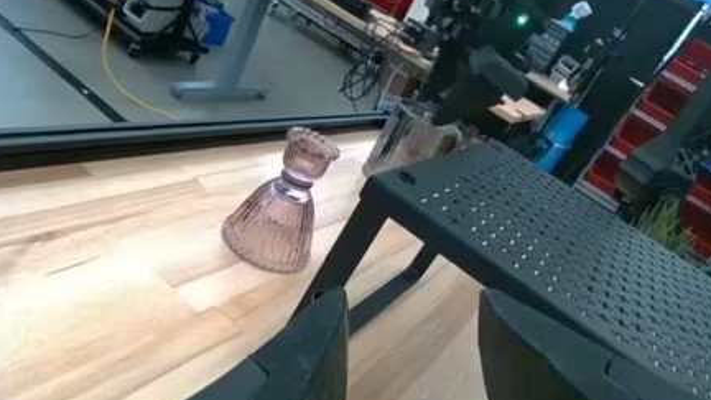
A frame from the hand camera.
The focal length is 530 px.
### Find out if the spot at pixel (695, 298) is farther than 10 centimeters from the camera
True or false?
True

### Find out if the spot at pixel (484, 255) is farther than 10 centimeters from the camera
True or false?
True

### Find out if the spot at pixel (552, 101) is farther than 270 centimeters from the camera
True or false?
True

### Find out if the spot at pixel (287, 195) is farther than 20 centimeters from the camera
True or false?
True

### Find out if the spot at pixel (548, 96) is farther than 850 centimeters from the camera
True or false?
False

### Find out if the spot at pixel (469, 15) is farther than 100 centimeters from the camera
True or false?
False

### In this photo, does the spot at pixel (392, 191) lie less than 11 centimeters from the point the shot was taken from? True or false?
False

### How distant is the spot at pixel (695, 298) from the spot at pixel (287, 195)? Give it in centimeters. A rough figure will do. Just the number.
27

